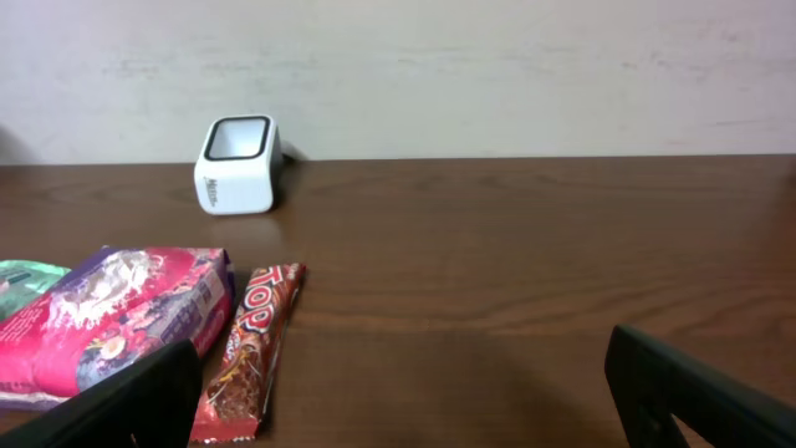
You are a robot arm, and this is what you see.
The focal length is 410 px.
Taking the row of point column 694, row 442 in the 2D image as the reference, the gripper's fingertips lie above it.
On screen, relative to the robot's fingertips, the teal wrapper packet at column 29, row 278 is higher.
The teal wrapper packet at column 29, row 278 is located 38.3 cm from the end effector's fingertips.
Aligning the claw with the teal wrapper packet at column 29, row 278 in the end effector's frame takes 30.4 cm left and 10.8 cm down.
